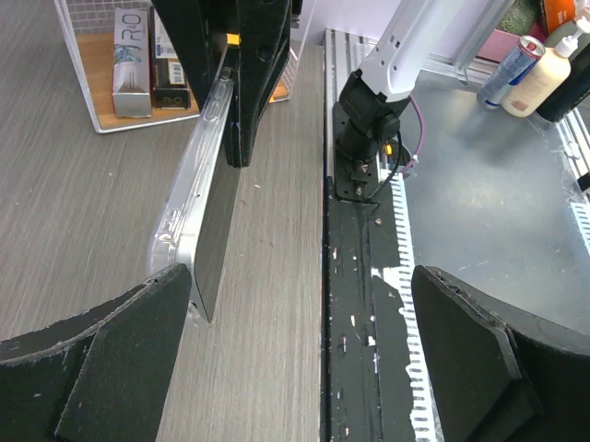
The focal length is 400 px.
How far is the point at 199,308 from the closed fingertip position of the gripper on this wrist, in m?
0.058

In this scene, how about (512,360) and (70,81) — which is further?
(70,81)

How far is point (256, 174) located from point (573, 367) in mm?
546

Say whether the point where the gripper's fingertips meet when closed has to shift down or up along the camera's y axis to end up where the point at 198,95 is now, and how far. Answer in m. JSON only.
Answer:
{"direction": "up", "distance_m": 0.086}

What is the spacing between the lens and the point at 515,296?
0.576 metres

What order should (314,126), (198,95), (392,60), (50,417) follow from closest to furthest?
(50,417) < (198,95) < (392,60) < (314,126)

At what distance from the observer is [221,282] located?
1.621 ft

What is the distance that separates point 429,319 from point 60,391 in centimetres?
10.2

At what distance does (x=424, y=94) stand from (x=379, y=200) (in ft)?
0.965

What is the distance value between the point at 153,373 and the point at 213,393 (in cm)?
35.3

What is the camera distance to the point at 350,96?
53.9 cm

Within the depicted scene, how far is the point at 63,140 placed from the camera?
54.7 cm

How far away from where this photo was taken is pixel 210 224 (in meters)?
0.182

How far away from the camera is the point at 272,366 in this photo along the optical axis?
0.459m

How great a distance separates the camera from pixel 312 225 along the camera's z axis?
0.565 meters

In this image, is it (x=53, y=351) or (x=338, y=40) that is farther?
(x=338, y=40)

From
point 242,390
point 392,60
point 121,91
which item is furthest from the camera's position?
point 121,91

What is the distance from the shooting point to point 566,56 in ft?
2.278

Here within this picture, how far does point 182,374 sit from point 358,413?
0.202 metres

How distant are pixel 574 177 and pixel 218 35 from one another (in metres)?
0.791

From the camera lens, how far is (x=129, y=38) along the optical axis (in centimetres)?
58.9

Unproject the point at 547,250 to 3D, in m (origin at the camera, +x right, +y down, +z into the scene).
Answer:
(0.417, 0.049, 0.634)

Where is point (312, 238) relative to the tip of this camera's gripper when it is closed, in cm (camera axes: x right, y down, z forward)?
(2.1, 0.5, 40.6)

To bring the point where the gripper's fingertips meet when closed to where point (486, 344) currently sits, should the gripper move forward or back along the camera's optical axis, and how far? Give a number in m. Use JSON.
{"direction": "back", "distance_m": 0.062}

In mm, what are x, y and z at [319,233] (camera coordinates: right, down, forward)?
(35, 17, 561)

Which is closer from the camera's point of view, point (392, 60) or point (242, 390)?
point (242, 390)

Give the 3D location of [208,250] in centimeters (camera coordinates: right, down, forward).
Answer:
(-3.9, 1.4, 18.4)
